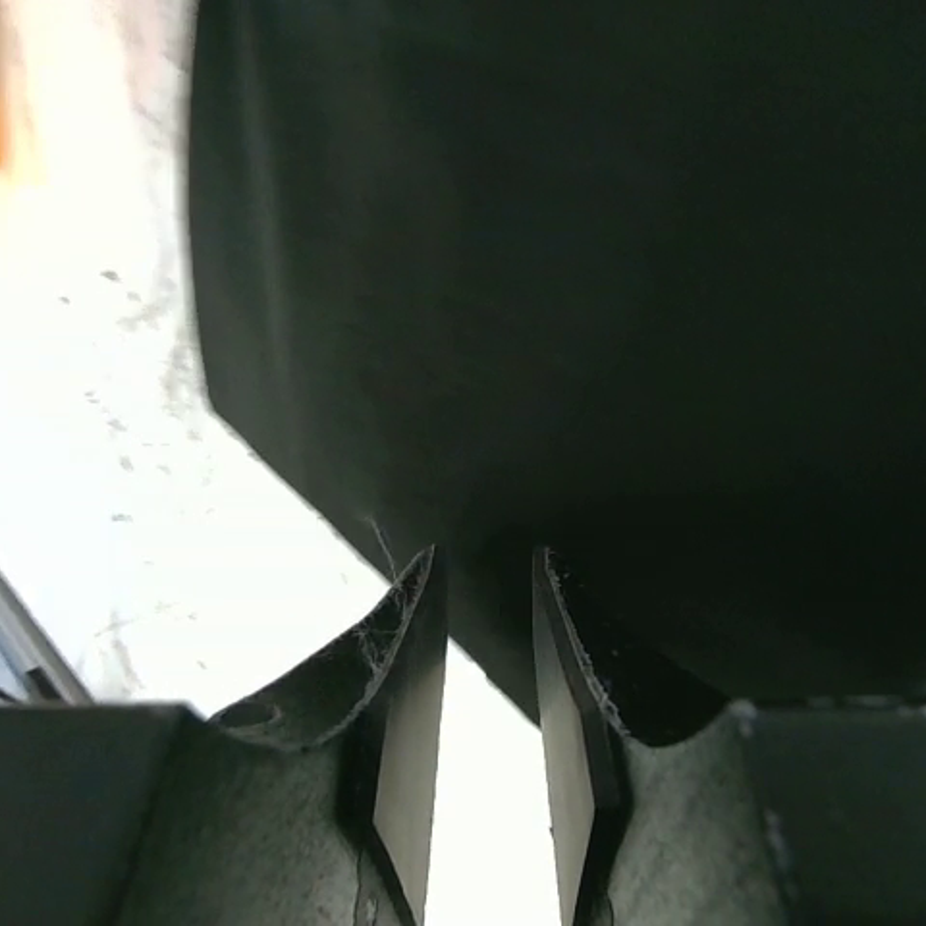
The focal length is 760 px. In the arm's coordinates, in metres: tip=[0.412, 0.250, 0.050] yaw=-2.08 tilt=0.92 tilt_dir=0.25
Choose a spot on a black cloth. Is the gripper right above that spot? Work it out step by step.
Black cloth: at (722, 298)
Spot straight below the gripper: (565, 537)
Error right in the picture ~ 0.034 m
Error up in the picture ~ 0.052 m
Picture right, in the arm's axes = (cos(yaw), sin(yaw)) = (cos(-2.08), sin(-2.08)) = (-0.487, -0.873)
Picture up, in the arm's axes = (-sin(yaw), cos(yaw)) = (0.873, -0.487)
Move = error right * picture right + error up * picture up = 0.034 * (-0.487, -0.873) + 0.052 * (0.873, -0.487) = (0.029, -0.055) m
New position = tip + move = (0.412, 0.250) + (0.029, -0.055) = (0.441, 0.195) m
Distance to move = sqrt(0.029**2 + (-0.055)**2) = 0.062 m
Lined up (within 0.02 m)? 0.062 >= 0.02, so no
